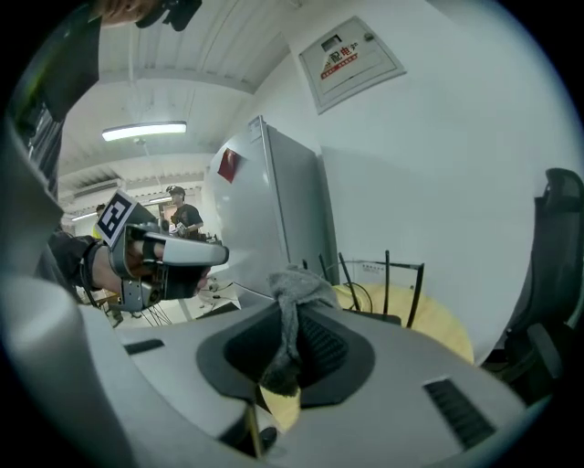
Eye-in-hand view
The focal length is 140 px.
Roughly how far is pixel column 381, row 150 from pixel column 373, row 209 in the actual scene? Reply in plain English. Best guess: 25.8 centimeters.
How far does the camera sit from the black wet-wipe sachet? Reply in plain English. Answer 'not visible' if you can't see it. not visible
Give the pixel coordinates of a grey cloth. Answer 'not visible' if you can't see it. column 297, row 286
